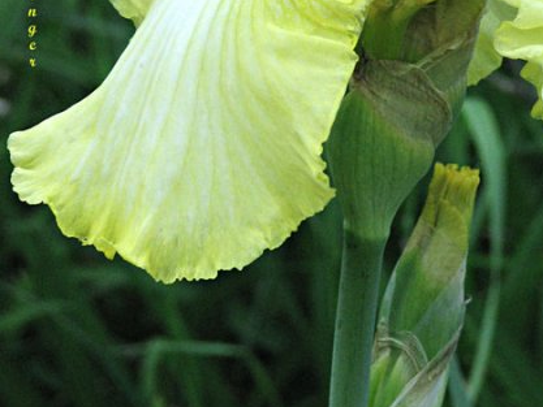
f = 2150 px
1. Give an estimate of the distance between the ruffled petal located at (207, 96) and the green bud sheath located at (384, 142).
1.7 inches
